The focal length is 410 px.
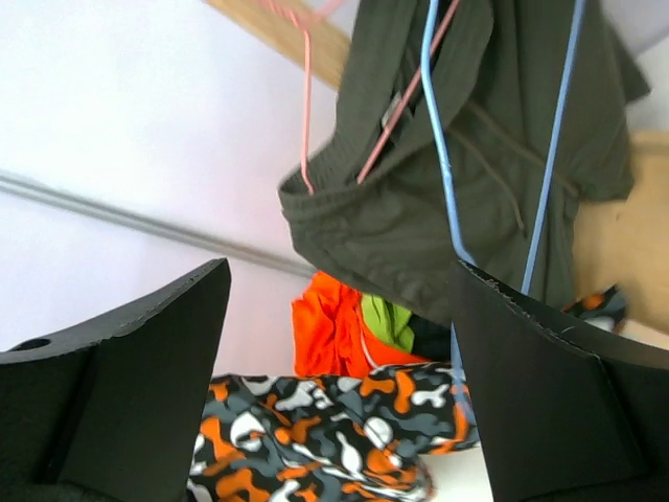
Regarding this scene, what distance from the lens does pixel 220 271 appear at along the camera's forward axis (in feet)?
0.417

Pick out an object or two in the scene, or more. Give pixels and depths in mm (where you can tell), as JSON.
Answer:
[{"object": "empty blue hanger", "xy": [444, 157]}, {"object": "olive shorts", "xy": [470, 178], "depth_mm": 449}]

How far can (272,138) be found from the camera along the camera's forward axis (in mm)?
709

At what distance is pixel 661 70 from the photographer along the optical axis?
59.3 centimetres

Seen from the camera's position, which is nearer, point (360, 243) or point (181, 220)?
point (360, 243)

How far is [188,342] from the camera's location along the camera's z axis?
105mm

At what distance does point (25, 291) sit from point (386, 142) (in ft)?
2.372

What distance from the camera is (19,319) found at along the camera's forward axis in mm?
727

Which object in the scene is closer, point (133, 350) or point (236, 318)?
point (133, 350)

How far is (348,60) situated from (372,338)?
1.481ft

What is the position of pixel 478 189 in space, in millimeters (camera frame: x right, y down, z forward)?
(173, -54, 462)

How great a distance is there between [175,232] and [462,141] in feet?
2.347

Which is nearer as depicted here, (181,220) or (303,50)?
(303,50)

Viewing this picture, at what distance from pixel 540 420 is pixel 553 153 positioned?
0.442 m

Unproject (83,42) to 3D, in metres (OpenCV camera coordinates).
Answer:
(-0.328, -0.263, 0.568)

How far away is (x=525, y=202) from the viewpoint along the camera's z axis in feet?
1.573

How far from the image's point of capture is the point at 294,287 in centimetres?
112.1

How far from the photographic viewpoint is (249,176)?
0.789 metres
